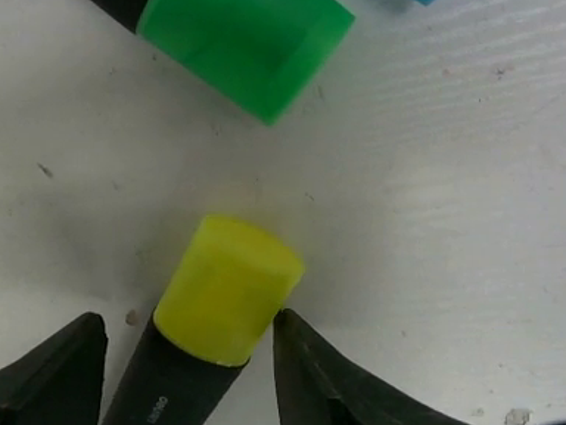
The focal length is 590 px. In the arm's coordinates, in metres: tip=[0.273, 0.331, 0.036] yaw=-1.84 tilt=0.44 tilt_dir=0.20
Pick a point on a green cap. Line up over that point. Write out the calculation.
Green cap: pixel (230, 11)
Spot straight below the gripper: (188, 323)
Offset right in the picture: about 0.012 m
Offset up in the picture: about 0.075 m
Picture right, in the arm's axes = (cos(yaw), sin(yaw)) = (cos(-1.84), sin(-1.84)) = (-0.266, -0.964)
Picture up, in the arm's axes = (-sin(yaw), cos(yaw)) = (0.964, -0.266)
Move = offset right * picture right + offset up * picture up = 0.012 * (-0.266, -0.964) + 0.075 * (0.964, -0.266) = (0.069, -0.032) m
New position = tip + move = (0.273, 0.331) + (0.069, -0.032) = (0.342, 0.299) m
Length of the move = sqrt(0.069^2 + (-0.032)^2) = 0.076 m
Already lined up (within 0.02 m)? 0.076 >= 0.02, so no
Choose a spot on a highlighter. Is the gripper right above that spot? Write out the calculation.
Highlighter: pixel (233, 279)
Spot straight below the gripper: (188, 323)
Offset right in the picture: about 0.013 m
Offset up in the picture: about 0.017 m
Picture right, in the arm's axes = (cos(yaw), sin(yaw)) = (cos(-1.84), sin(-1.84)) = (-0.266, -0.964)
Picture up, in the arm's axes = (-sin(yaw), cos(yaw)) = (0.964, -0.266)
Move = offset right * picture right + offset up * picture up = 0.013 * (-0.266, -0.964) + 0.017 * (0.964, -0.266) = (0.013, -0.017) m
New position = tip + move = (0.273, 0.331) + (0.013, -0.017) = (0.286, 0.314) m
Length of the move = sqrt(0.013^2 + (-0.017)^2) = 0.021 m
Lined up (within 0.02 m)? 0.021 >= 0.02, so no
